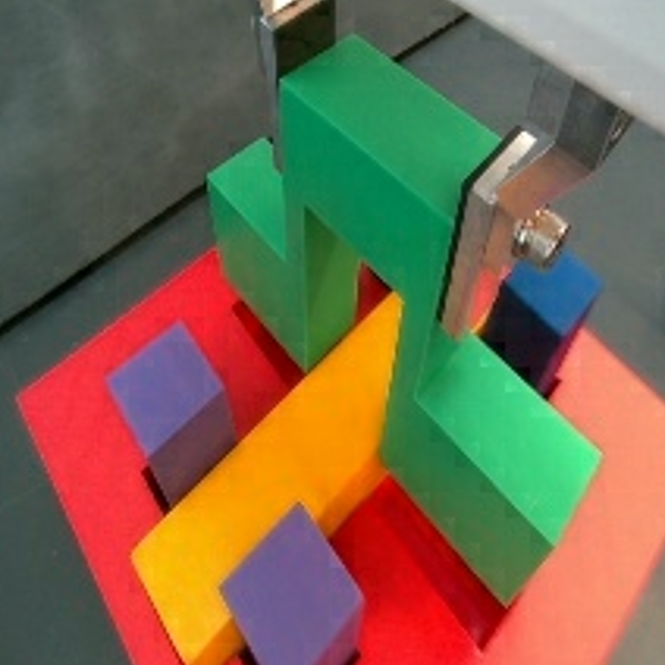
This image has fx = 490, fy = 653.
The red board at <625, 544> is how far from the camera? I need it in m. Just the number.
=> 0.201
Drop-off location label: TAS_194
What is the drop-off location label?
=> The drop-off location label is TAS_194.
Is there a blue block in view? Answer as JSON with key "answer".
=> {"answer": "yes"}
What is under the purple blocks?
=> A red board is under the purple blocks.
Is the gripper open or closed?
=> Closed on a block
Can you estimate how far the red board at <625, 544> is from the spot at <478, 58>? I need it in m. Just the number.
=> 0.373
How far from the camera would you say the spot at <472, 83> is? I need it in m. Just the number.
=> 0.444
